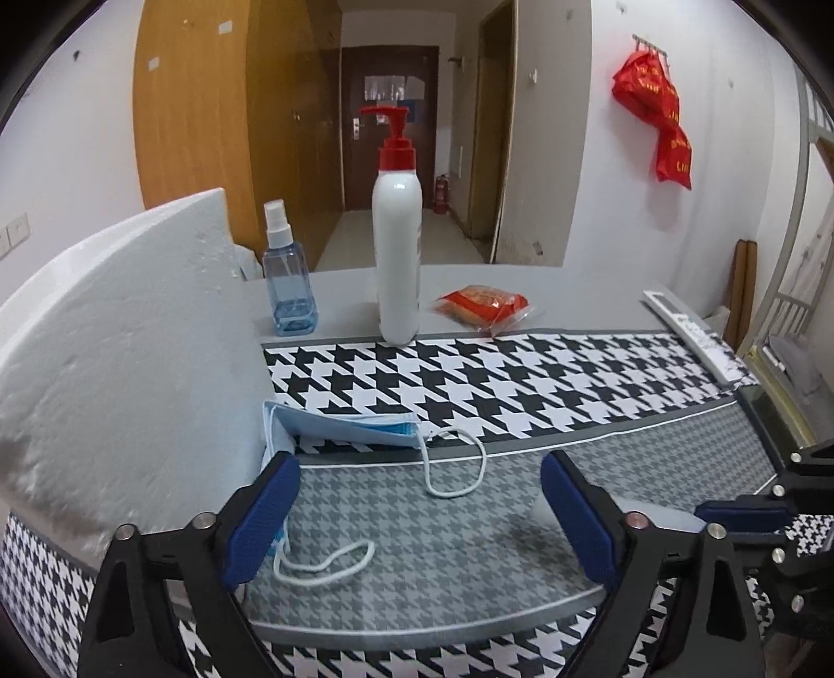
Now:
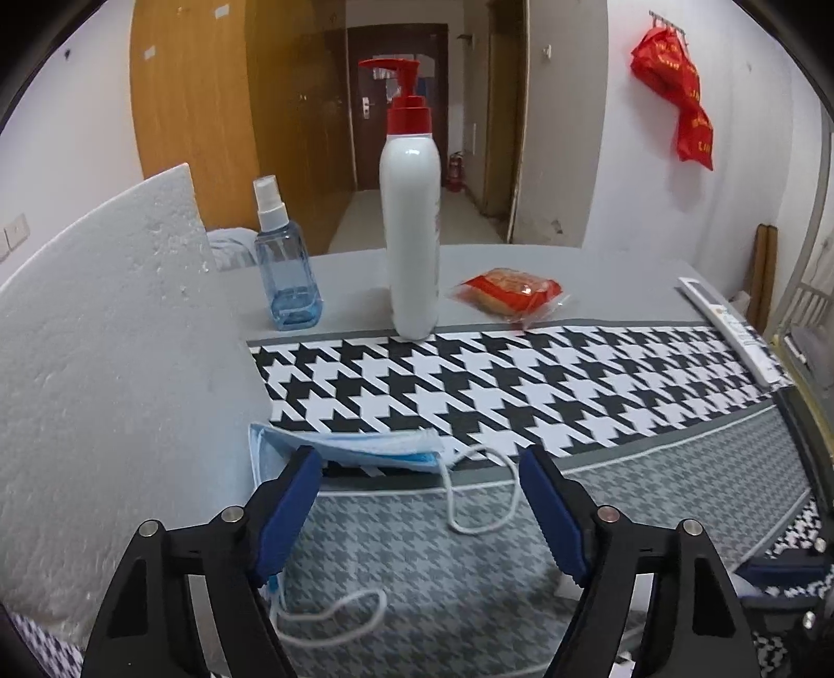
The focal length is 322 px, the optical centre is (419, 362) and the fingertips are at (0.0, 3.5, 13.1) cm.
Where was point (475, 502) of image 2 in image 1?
[449, 473]
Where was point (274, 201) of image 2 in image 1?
[281, 222]
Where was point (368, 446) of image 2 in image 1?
[361, 422]
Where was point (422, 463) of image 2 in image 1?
[406, 434]
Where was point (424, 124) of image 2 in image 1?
[409, 162]
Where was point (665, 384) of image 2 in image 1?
[622, 382]
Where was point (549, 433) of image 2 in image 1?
[513, 420]
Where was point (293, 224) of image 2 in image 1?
[297, 243]
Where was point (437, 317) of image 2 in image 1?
[418, 327]
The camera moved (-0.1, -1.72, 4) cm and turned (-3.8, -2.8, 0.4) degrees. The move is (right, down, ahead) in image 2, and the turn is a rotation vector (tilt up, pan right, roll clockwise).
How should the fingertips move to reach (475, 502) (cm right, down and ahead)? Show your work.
In image 1: (449, 473)
Lens distortion: too large to triangulate
Depth: about 15.4 cm
Right of the camera: about 2.9 cm
Down from the camera: about 7.2 cm
Offset = (right, down, depth) - fingertips = (2.9, 7.2, 15.4) - (0.0, 3.5, 13.1) = (2.9, 3.7, 2.3) cm
Between the fingers? no
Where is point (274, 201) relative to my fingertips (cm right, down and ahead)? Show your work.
In image 1: (281, 222)
Lens distortion: too large to triangulate
Depth: about 19.5 cm
Right of the camera: about -10.5 cm
Down from the camera: about -11.7 cm
Offset = (right, down, depth) - fingertips = (-10.5, -11.7, 19.5) - (0.0, 3.5, 13.1) = (-10.5, -15.2, 6.4) cm
Between the fingers? no
